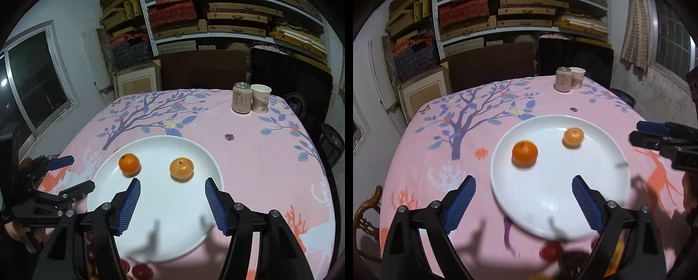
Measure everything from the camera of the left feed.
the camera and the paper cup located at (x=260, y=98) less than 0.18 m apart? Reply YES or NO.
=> NO.
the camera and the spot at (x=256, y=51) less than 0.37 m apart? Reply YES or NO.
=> NO.
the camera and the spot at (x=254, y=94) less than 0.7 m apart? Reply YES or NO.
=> YES.
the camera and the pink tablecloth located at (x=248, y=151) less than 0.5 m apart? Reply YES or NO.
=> YES.
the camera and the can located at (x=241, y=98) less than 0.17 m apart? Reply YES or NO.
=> NO.
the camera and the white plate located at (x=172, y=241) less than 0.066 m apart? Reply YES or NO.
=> NO.
